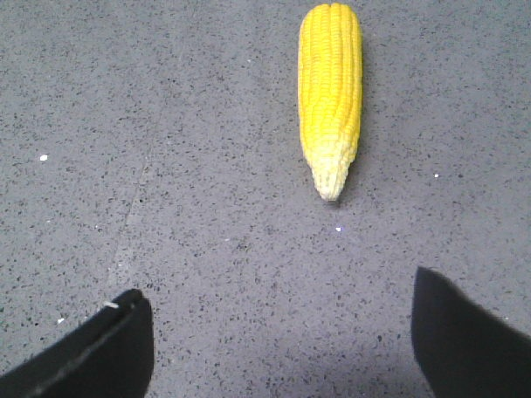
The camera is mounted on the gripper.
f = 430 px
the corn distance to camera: 0.306 m.
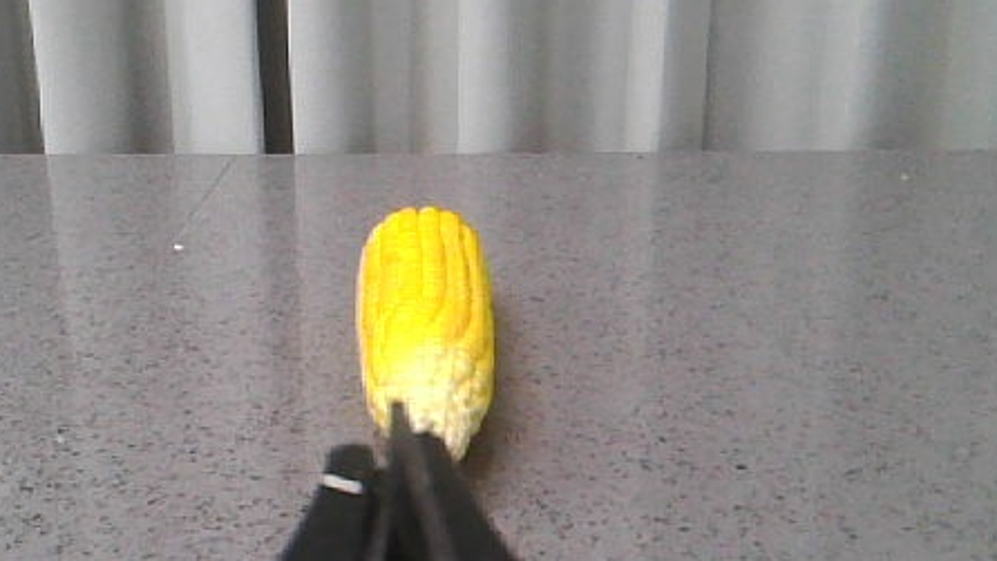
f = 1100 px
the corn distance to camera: 0.356 m.
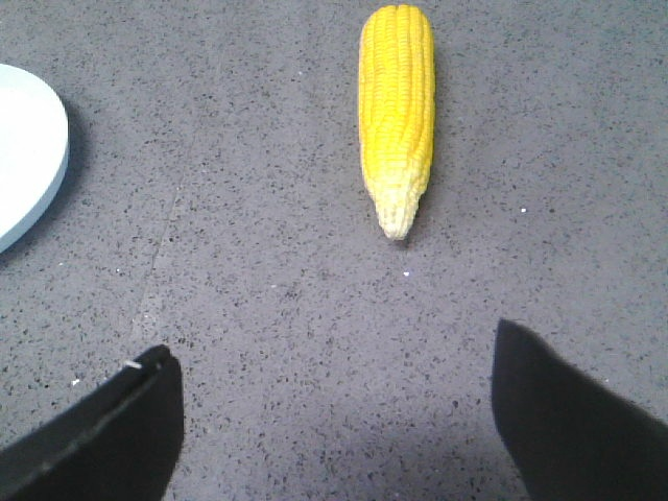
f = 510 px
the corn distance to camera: 0.304 m.
